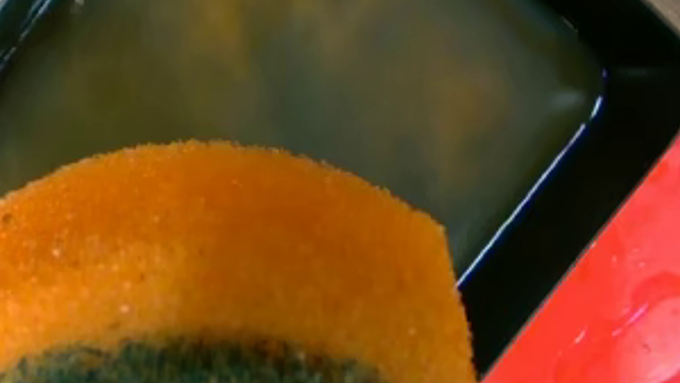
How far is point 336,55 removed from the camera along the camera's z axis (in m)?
0.248

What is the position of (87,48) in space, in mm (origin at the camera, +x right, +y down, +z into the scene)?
(-80, -45, 222)

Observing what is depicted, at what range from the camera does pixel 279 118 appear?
0.808ft

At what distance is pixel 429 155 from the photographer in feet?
0.872

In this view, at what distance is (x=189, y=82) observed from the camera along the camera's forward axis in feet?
0.770

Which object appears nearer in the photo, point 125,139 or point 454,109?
point 125,139

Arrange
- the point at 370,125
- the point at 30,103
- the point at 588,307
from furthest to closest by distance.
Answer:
the point at 588,307 > the point at 370,125 > the point at 30,103

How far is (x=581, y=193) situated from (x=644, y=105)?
0.035 meters

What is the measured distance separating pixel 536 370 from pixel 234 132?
0.152 meters

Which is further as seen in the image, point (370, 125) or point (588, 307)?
point (588, 307)

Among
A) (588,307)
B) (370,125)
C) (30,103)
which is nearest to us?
(30,103)

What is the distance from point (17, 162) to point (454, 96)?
14.9 cm

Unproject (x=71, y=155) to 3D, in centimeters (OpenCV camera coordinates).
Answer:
(-8.7, -1.2, 22.7)

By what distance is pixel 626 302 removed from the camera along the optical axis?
0.307 meters

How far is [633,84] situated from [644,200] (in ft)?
0.175

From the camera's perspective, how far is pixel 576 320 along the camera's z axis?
0.302m

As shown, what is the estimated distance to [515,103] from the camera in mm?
272

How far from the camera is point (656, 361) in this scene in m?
0.317

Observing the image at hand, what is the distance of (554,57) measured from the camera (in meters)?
0.272

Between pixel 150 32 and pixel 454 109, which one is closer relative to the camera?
pixel 150 32

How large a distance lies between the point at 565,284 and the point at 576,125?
0.200 feet

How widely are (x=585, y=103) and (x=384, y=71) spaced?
7.7 centimetres

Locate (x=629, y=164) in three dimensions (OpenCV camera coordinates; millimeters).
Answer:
(93, -9, 260)
